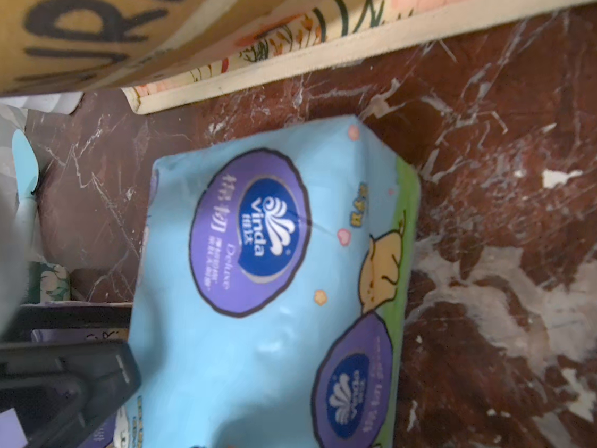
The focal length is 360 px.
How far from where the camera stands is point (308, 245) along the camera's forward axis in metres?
0.095

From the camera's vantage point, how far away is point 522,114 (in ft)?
0.377

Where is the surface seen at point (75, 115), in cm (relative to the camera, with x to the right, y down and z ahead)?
(-24.5, -11.0, 42.4)

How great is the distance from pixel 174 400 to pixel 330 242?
0.227ft

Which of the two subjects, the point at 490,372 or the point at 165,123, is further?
the point at 165,123

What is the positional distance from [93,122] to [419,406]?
1.293 feet

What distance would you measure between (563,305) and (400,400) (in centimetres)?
6.0

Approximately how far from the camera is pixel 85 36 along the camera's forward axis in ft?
0.294

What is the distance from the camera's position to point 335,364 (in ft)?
0.301

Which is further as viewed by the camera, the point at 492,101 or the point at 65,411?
the point at 492,101

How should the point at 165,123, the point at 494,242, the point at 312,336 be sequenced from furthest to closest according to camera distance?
the point at 165,123
the point at 494,242
the point at 312,336

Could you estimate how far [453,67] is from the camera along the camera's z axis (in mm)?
135

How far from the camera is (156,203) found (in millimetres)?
134

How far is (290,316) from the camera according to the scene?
9.3 centimetres

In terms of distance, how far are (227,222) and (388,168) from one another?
0.167 ft

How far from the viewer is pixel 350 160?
9.7cm

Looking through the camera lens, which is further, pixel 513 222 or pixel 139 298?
pixel 139 298

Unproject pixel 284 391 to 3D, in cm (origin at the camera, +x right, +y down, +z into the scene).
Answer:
(-0.3, 4.1, 8.9)

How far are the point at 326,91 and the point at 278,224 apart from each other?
98mm

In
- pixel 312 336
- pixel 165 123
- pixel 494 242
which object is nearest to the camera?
pixel 312 336

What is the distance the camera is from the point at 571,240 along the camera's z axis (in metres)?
0.099

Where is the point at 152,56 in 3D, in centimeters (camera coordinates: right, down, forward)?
(-4.3, -4.6, 11.5)

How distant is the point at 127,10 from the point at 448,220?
0.107 m
